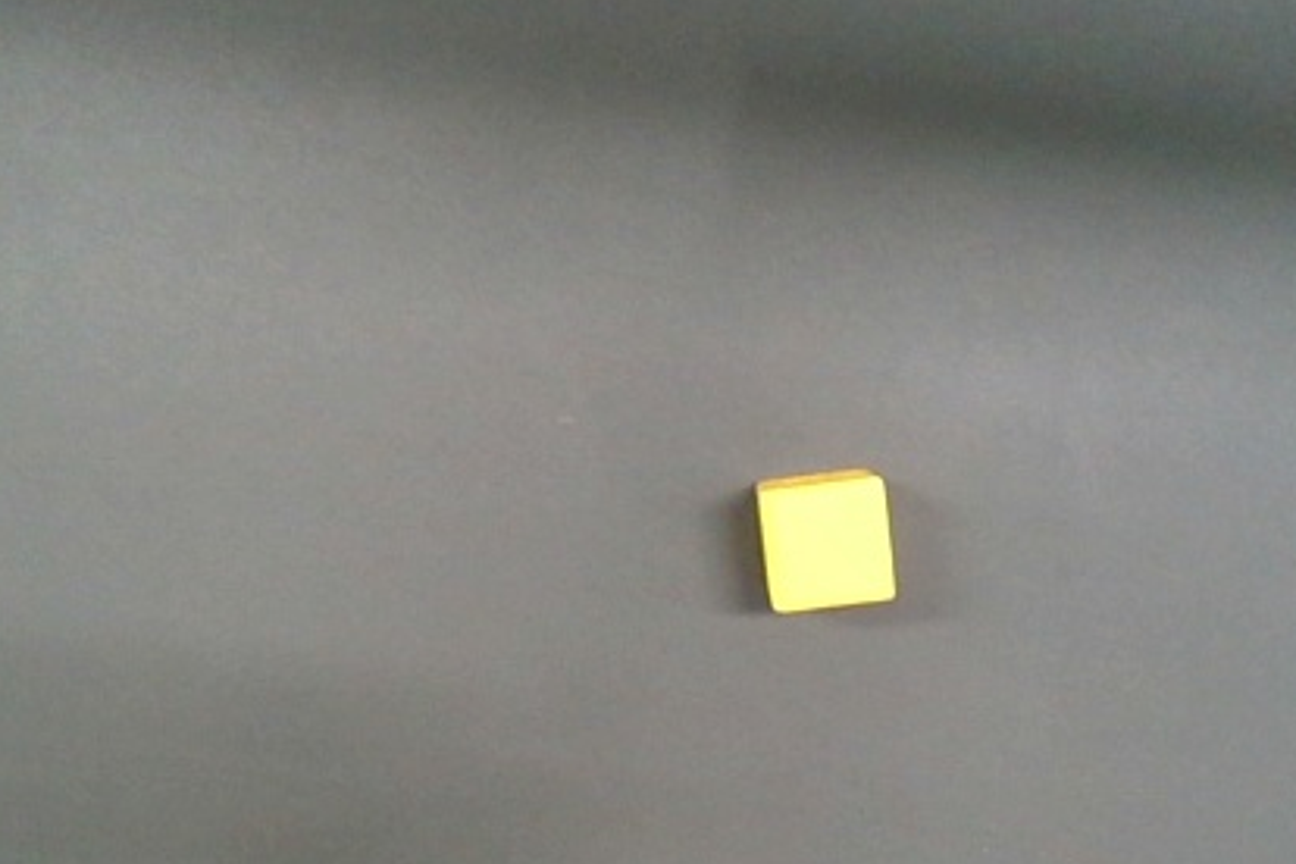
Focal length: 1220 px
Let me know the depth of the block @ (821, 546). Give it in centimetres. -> I'd estimate 49.2cm.
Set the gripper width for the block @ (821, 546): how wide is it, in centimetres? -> About 5.3cm, judging by the image.
